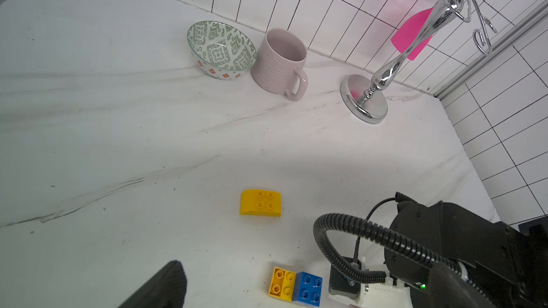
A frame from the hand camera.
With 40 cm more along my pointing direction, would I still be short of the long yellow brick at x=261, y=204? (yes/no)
No.
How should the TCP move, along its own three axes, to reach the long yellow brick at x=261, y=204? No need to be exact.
7 cm to the left, 14 cm down, 20 cm forward.
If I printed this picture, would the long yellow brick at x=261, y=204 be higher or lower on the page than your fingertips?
Higher.
